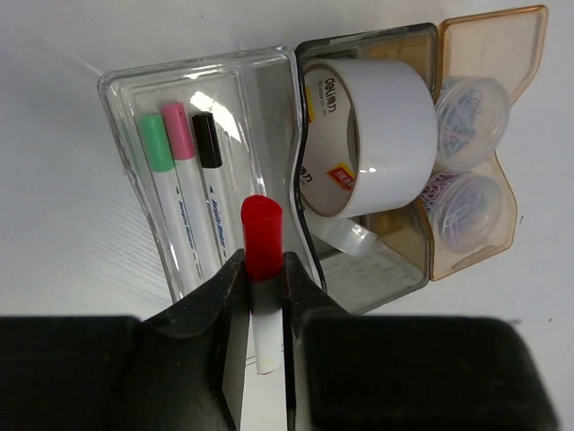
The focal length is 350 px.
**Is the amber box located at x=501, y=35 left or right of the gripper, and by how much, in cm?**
right by 12.8

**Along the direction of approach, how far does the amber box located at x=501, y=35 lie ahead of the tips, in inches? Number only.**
4.7

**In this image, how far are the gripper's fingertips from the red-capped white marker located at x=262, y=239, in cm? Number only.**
4.3

